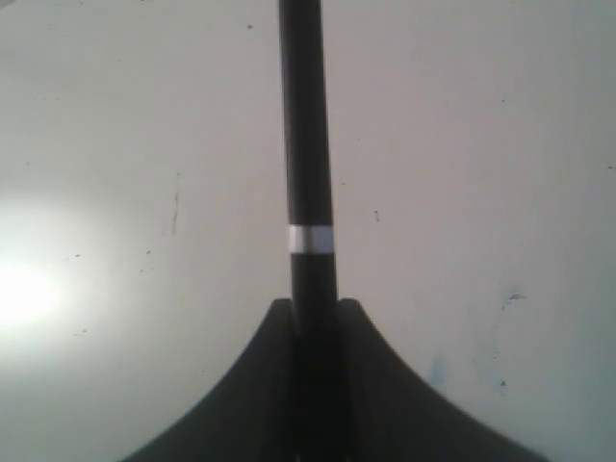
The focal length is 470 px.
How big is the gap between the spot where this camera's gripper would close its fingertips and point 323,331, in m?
0.021

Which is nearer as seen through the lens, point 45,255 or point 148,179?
point 148,179

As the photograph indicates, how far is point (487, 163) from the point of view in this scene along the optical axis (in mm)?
210

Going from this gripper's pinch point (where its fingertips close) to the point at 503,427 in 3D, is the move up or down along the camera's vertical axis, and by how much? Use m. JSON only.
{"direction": "down", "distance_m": 0.051}

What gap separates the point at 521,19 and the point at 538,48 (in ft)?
0.057

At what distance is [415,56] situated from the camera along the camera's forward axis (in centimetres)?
24.1

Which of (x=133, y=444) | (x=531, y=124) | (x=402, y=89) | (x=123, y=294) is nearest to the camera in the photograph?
(x=531, y=124)

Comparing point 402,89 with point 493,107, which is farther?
point 402,89

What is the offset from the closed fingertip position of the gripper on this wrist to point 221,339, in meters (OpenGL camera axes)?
(-0.051, -0.041, -0.157)

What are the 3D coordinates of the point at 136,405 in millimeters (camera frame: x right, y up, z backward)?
(-110, -126, -308)

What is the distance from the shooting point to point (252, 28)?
1.026ft

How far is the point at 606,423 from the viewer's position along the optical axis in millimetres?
168

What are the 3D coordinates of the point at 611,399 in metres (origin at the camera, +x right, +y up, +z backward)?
(0.107, -0.067, -0.168)

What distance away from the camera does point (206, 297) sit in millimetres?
290

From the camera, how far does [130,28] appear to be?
0.395 metres

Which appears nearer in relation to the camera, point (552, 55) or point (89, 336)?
point (552, 55)

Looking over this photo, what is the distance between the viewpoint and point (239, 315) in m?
0.273

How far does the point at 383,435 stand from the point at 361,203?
7.05 inches

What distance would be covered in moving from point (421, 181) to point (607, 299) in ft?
0.290

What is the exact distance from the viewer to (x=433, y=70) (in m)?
0.234

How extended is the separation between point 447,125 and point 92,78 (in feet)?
1.061

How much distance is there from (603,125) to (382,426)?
171mm

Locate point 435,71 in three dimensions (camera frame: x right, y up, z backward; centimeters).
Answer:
(6.3, 6.8, -23.3)

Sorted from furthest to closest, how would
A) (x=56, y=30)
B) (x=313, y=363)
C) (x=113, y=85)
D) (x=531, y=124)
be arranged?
1. (x=56, y=30)
2. (x=113, y=85)
3. (x=531, y=124)
4. (x=313, y=363)

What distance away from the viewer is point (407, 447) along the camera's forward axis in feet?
0.206

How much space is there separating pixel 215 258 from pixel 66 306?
0.159 meters

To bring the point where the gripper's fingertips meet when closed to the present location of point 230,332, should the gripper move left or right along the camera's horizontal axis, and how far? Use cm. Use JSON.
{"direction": "left", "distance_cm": 4.6}
